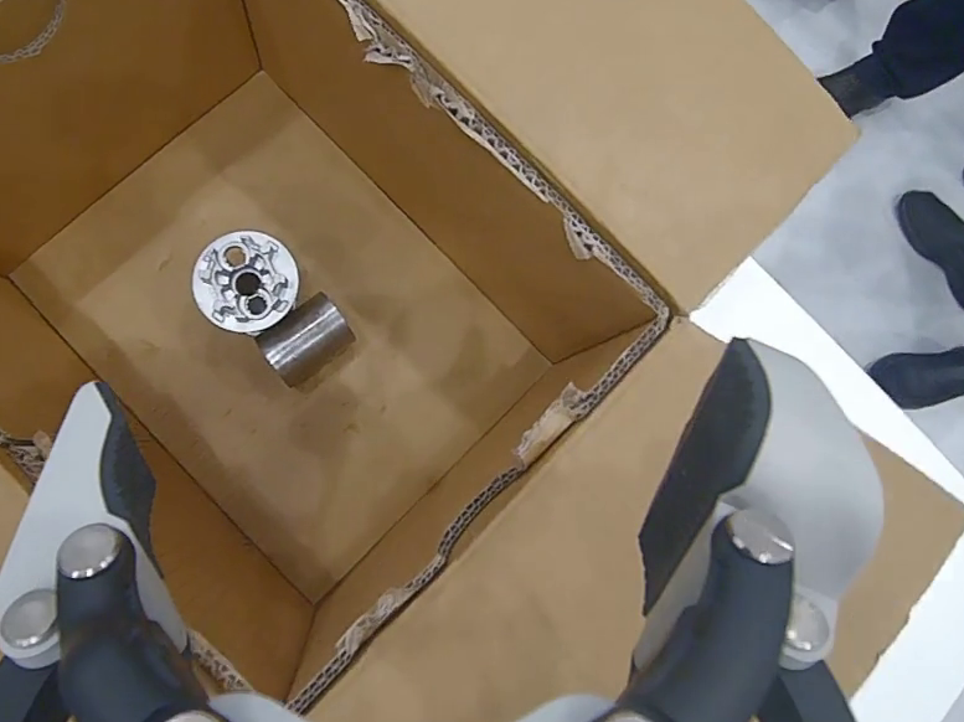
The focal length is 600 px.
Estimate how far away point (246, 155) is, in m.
0.40
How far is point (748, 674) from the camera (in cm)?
6.4
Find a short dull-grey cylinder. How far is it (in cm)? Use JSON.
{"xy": [308, 341], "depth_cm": 34.6}
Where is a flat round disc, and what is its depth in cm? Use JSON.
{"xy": [246, 282], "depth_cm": 33.2}
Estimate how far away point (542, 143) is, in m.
0.25
